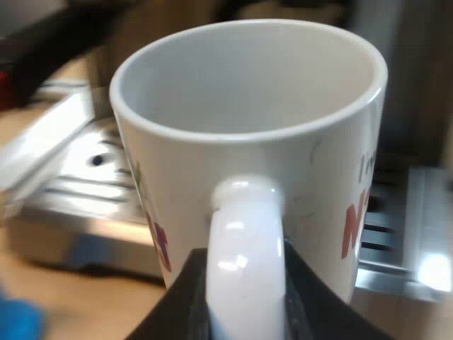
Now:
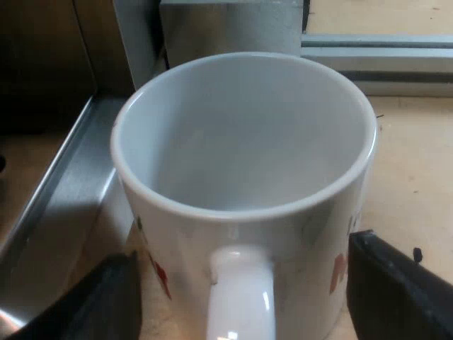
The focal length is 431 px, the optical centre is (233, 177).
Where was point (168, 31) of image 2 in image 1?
out of view
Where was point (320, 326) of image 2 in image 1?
out of view
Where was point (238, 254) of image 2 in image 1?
moved
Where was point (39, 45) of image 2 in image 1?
[393, 136]
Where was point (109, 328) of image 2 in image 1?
on the gripper
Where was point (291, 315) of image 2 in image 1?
out of view
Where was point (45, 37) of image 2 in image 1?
[400, 132]
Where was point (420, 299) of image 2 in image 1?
on the gripper
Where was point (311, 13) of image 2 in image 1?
out of view
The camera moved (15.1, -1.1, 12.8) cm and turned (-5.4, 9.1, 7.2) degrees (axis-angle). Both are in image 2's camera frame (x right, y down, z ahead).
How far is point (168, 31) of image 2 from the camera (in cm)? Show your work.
Same point in image 1: out of view, so can't triangulate
Estimated depth ≈ 23.8 cm
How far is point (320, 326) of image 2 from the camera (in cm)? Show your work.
Same point in image 1: out of view, so can't triangulate
Estimated depth ≈ 16.8 cm
